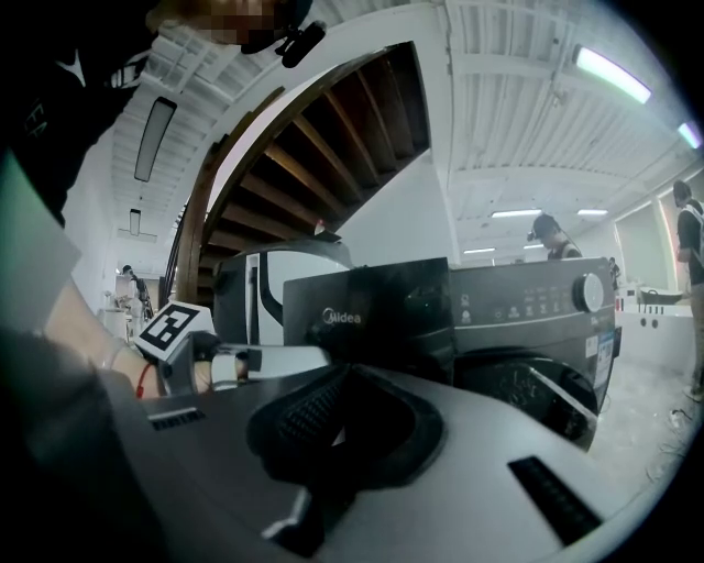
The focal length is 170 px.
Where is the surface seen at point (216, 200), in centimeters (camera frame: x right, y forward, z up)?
(-107.3, 99.4, 63.3)

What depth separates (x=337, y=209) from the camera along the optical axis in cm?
172.8

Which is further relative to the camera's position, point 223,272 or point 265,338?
point 223,272

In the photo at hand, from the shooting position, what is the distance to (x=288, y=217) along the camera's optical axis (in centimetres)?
150.0

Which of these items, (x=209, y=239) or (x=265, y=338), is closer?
(x=265, y=338)

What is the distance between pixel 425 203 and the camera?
5.449ft

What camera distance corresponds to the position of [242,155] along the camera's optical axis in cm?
93.5

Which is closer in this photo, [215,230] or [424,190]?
[215,230]

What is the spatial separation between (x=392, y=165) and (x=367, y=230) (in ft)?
2.605

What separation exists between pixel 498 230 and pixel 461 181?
2.190m

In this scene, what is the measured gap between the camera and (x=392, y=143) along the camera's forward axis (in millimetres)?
1423

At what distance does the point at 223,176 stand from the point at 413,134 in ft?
6.375

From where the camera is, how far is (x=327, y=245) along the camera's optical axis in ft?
2.136

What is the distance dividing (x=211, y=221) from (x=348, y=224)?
1395 millimetres

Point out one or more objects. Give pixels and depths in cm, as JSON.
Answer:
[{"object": "washer", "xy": [483, 319], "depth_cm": 21.7}]

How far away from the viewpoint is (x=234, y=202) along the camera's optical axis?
1.093m

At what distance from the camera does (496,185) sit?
204.9 centimetres

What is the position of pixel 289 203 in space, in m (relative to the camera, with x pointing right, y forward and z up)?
(-0.587, 1.380, 0.713)
